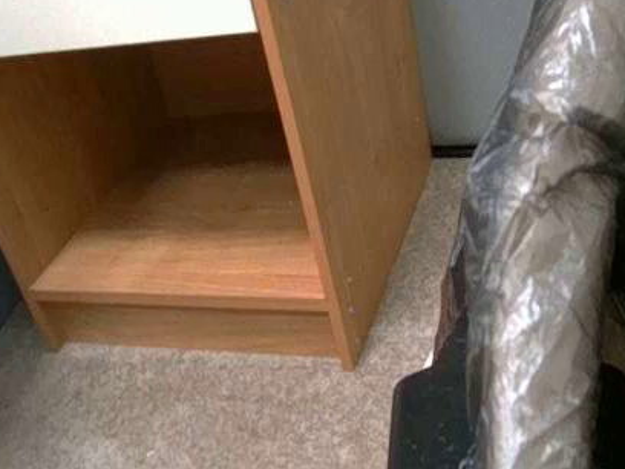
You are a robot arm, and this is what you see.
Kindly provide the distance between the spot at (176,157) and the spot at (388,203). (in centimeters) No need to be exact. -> Close to 34 centimeters.
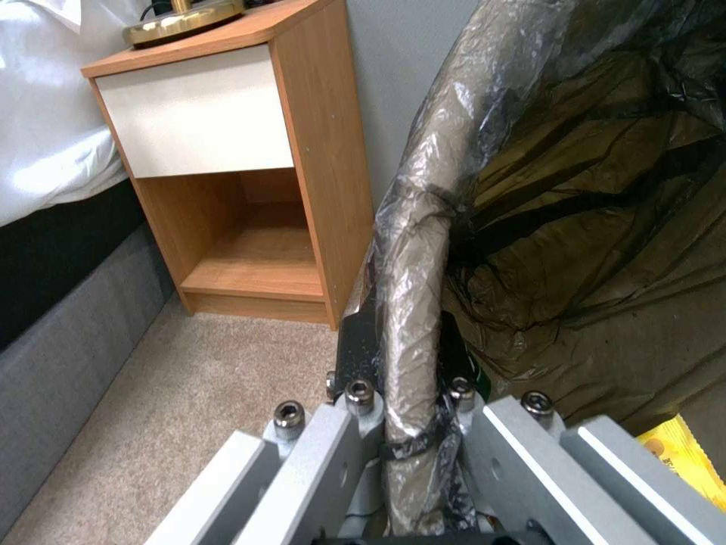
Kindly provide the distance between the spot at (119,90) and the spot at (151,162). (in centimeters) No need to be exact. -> Close to 11 centimeters.
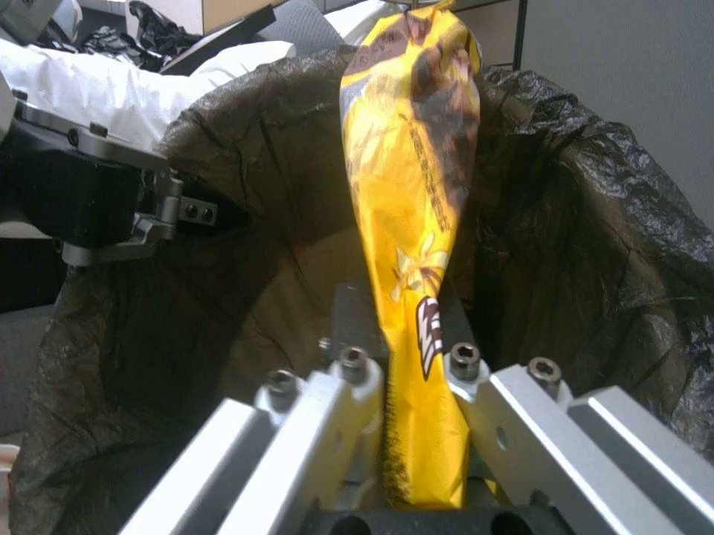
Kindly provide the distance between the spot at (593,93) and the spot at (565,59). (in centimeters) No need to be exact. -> Close to 10 centimeters.
